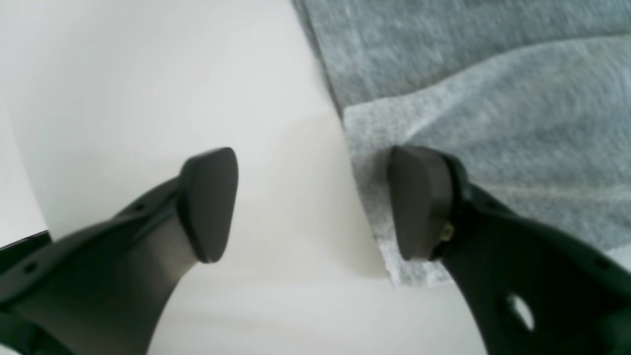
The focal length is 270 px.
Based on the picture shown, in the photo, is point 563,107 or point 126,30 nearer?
point 563,107

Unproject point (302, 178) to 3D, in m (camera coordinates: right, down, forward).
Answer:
(-0.012, -0.001, 0.174)

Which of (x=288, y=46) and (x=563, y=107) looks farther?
(x=288, y=46)

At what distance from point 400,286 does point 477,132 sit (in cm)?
9.7

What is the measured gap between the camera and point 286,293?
19.8 cm

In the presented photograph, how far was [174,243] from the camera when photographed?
7.9cm

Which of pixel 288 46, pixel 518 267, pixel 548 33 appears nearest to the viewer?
pixel 518 267

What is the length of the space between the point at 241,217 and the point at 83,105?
0.582 feet

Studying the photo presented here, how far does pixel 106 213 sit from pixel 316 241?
209 millimetres

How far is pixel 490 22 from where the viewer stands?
0.398ft

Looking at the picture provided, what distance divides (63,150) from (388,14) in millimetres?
306

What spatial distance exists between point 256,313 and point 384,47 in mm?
208

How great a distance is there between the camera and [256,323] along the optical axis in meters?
0.216

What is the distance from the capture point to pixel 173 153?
20.7cm

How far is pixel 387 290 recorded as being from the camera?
16.8cm

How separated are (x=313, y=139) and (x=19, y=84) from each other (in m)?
0.314

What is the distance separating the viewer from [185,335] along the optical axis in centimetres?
25.1

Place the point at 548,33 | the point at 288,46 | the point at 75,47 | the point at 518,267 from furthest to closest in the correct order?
the point at 75,47, the point at 288,46, the point at 548,33, the point at 518,267

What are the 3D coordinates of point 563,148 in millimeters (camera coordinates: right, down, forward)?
(111, -15, 121)

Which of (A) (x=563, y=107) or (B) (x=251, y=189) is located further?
(B) (x=251, y=189)

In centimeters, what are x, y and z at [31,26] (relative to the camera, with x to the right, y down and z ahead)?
(-26.2, -14.0, 23.5)

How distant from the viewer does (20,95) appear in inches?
10.15

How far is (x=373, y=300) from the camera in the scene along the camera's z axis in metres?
0.173
